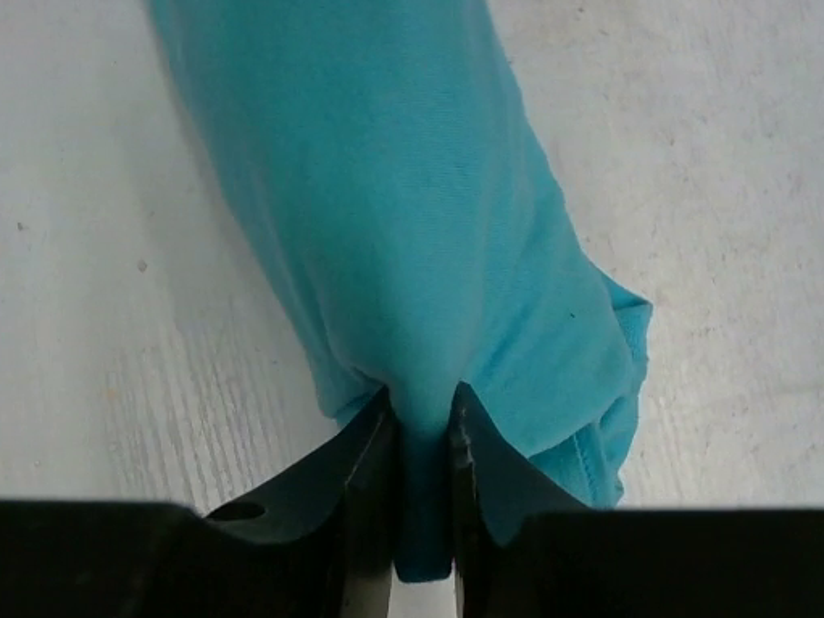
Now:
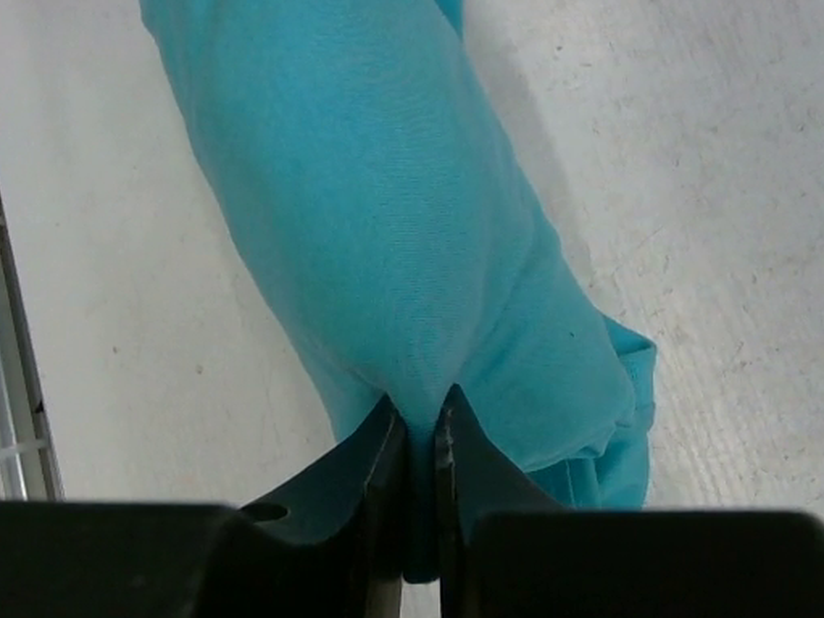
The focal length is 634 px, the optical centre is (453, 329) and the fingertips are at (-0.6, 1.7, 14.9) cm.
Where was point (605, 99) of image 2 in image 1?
[616, 69]
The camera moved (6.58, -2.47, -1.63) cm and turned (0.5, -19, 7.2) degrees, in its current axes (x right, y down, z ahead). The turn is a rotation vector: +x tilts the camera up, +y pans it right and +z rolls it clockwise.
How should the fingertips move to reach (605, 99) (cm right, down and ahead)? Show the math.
In image 1: (616, 69)
Lens distortion: small
Without the rotation = (616, 69) rotated by (-0.5, 19, -7.2) degrees = (828, 2)
Shift in x = 828 − 605 = 223 px
Pixels from centre = 828 − 453 = 375 px
Depth = (focal length × move right − pixels from centre × move ahead) ÷ shift = (634 × 6.58 − 375 × (-1.63)) ÷ 223 = (4171.72 − (-611.25)) ÷ 223 = 4782.97 ÷ 223 = 21.4 cm
Right of the camera = (x − centre x) × depth ÷ focal length = (605 − 453) × 21.4 ÷ 634 = 5.1 cm
Down from the camera = (y − centre y) × depth ÷ focal length = (99 − 329) × 21.4 ÷ 634 = -7.8 cm
From the fingertips = (right, down, depth) − fingertips = (5.1, -7.8, 21.4) − (-0.6, 1.7, 14.9) = (5.7, -9.5, 6.5) cm
Is that point where the fingertips would close? no
